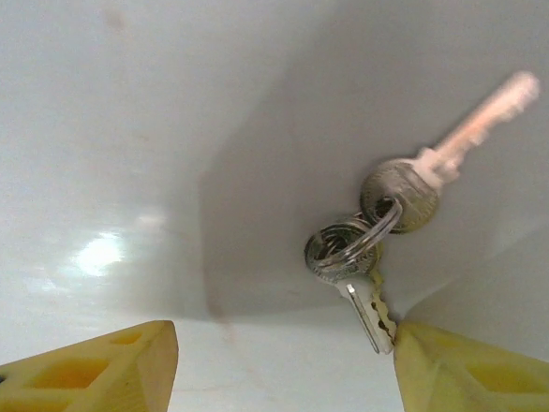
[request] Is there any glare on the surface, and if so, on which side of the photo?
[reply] Yes, a bright spot on the left
[request] Depth reading at the pale silvery-pink key seen at (457, 139) (millimetres)?
[reply] about 71 mm
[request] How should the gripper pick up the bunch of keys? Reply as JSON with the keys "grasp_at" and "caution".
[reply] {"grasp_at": "the ring or the round heads of the keys", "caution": "close firmly and lift slowly, as the loose keys can swing or slip"}
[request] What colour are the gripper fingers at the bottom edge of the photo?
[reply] The gripper fingers are yellow.
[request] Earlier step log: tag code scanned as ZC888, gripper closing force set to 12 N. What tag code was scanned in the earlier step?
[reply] ZC888
[request] camera to the surface at (101, 73) distance pls
In millimetres, please.
[reply] about 78 mm
